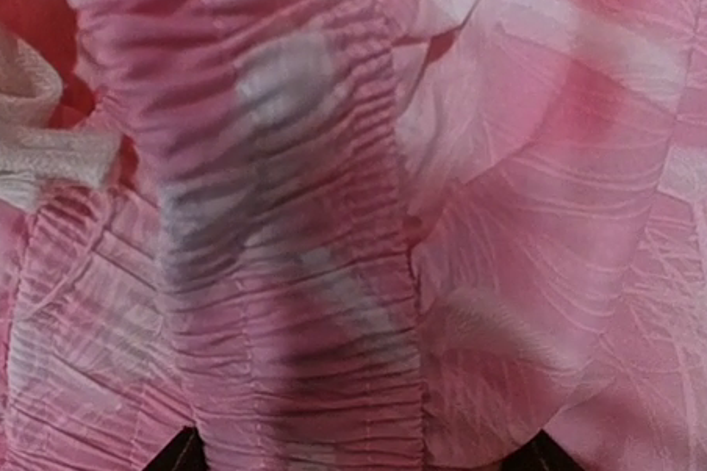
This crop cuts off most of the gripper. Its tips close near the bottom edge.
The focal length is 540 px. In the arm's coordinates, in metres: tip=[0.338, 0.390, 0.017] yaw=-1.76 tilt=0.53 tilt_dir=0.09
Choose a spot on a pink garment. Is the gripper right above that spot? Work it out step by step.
Pink garment: at (471, 85)
Spot straight below the gripper: (357, 456)
Error right in the image ≈ 0.022 m
Error up in the image ≈ 0.067 m
Image right, in the arm's axes = (cos(yaw), sin(yaw)) = (cos(-1.76), sin(-1.76)) = (-0.188, -0.982)
Image up, in the arm's axes = (-sin(yaw), cos(yaw)) = (0.982, -0.188)
Move = error right * image right + error up * image up = 0.022 * (-0.188, -0.982) + 0.067 * (0.982, -0.188) = (0.062, -0.034) m
Goal = tip + move = (0.338, 0.390) + (0.062, -0.034) = (0.400, 0.356) m
Length of the move = sqrt(0.062^2 + (-0.034)^2) = 0.071 m
Lined up (within 0.02 m)? 0.071 >= 0.02, so no
